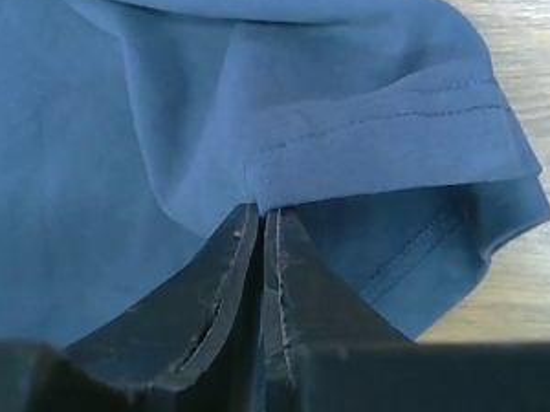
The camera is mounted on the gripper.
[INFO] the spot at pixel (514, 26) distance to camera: 204mm
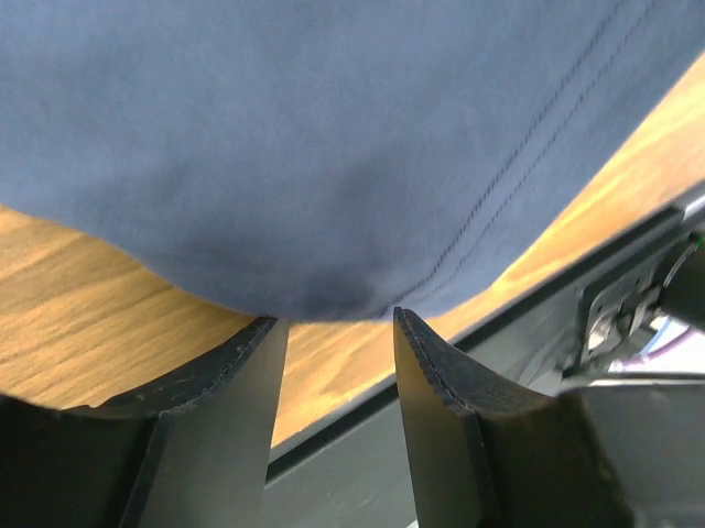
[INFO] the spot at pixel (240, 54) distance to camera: 97mm
